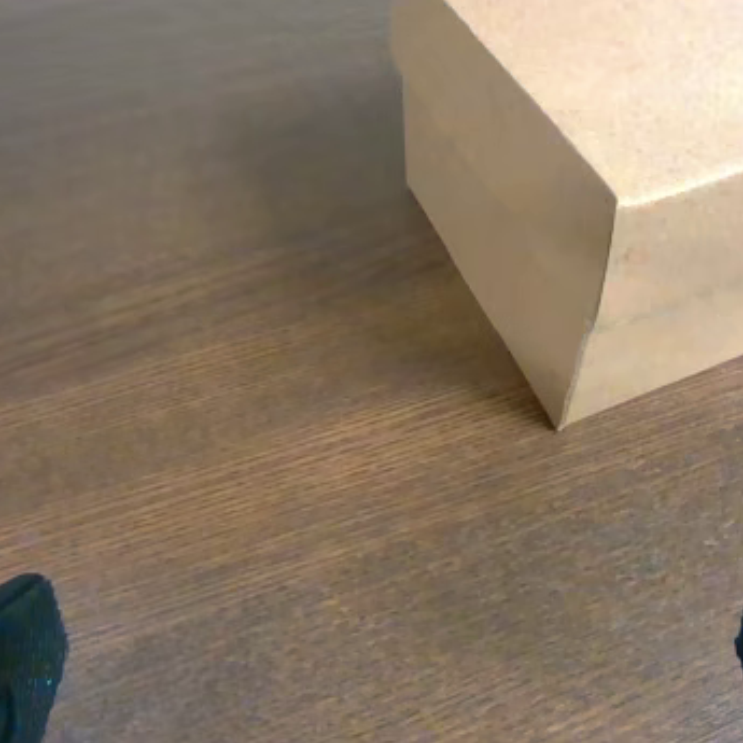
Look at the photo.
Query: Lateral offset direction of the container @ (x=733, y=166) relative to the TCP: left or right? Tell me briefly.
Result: Should be right.
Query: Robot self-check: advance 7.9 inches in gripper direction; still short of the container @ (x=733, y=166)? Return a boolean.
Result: false
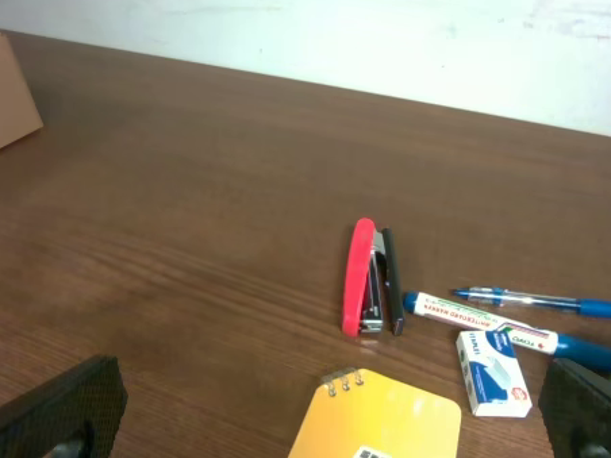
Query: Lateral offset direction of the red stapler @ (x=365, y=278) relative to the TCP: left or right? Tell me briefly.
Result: Should be right.
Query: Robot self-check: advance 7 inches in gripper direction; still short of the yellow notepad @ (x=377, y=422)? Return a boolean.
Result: false
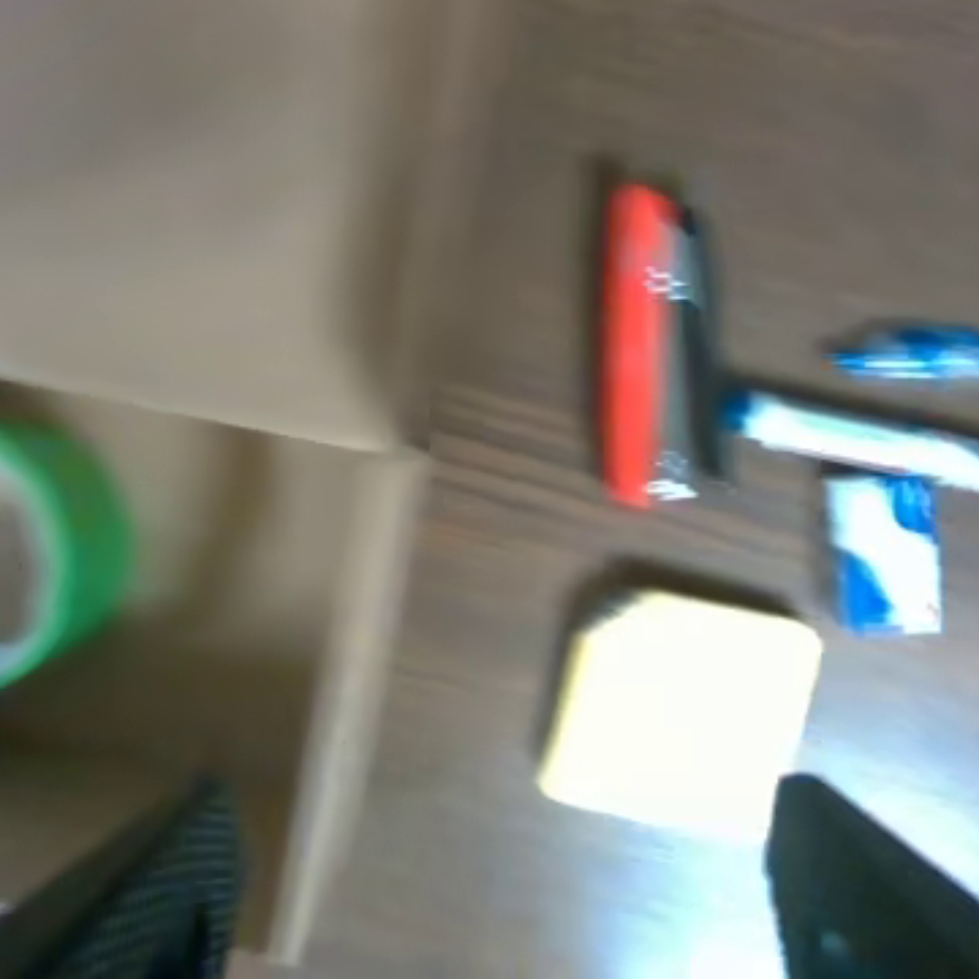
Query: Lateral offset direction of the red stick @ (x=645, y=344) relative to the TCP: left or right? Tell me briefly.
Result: Should be right.
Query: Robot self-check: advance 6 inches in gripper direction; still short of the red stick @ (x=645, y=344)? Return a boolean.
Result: true
